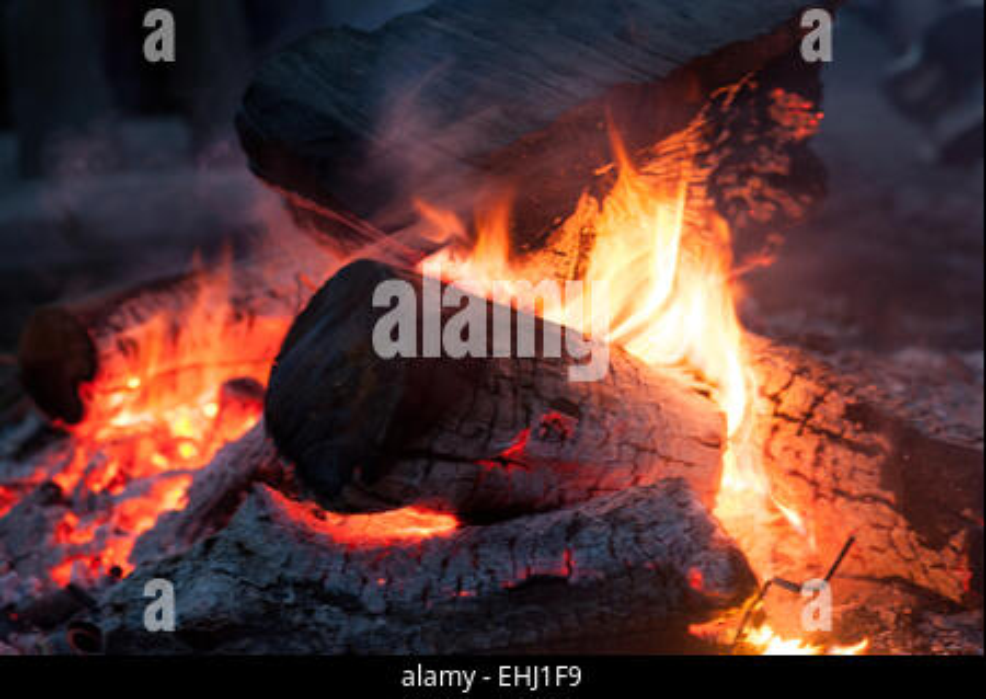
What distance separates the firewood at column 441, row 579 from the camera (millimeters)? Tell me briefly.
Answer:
The camera sees the firewood at column 441, row 579 at a depth of 496 mm.
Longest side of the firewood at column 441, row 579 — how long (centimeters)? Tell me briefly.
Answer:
A ruler laid along the firewood at column 441, row 579 would read about 37.0 cm.
